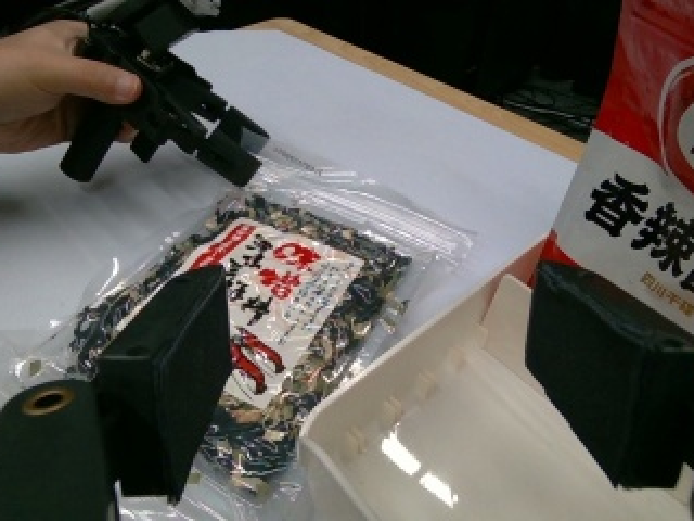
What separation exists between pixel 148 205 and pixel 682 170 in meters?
0.339

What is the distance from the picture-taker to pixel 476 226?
0.362 metres

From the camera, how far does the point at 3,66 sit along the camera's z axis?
277mm

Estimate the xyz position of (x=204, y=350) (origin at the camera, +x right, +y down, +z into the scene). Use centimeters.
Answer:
(-2.5, 1.6, 8.2)

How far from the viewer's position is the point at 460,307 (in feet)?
0.784

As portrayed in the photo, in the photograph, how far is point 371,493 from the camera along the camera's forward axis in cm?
21.7

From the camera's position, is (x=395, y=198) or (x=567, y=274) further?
(x=395, y=198)

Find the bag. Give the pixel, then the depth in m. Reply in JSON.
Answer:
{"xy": [261, 294], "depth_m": 0.283}

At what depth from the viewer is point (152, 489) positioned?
0.228ft

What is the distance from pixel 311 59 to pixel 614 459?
22.56 inches

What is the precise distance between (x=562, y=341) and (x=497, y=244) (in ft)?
0.895

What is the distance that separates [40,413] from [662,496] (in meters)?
0.262

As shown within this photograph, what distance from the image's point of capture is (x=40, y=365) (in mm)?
247

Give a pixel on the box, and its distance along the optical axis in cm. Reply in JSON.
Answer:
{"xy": [445, 435], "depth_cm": 23.8}

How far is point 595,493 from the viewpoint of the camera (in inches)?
8.71

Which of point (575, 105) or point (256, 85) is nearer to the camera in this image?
point (256, 85)

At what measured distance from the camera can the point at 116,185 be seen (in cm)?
38.1

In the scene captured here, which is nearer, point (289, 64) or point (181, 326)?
point (181, 326)

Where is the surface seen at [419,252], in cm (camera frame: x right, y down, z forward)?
(4.9, -0.5, 32.1)
